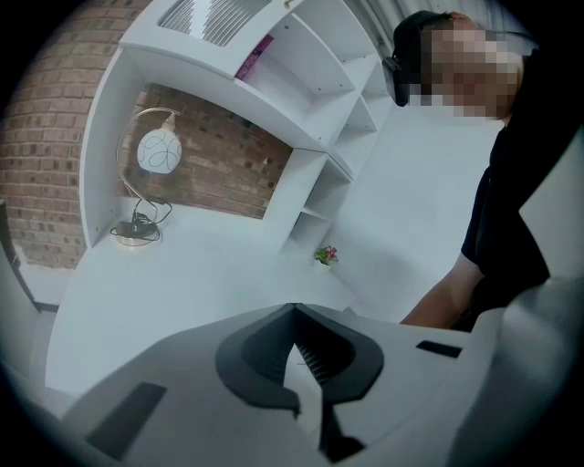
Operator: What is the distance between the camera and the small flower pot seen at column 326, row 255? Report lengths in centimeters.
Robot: I'd say 66.0 cm.
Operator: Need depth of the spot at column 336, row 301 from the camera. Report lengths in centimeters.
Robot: The spot at column 336, row 301 sits about 52.4 cm away.
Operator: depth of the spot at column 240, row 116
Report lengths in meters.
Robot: The camera is 0.495 m from the spot at column 240, row 116.
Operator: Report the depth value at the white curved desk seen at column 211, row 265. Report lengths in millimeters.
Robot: It's roughly 406 mm from the lens.
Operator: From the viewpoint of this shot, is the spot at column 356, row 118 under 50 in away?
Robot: yep
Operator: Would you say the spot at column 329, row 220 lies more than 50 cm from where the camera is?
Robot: yep
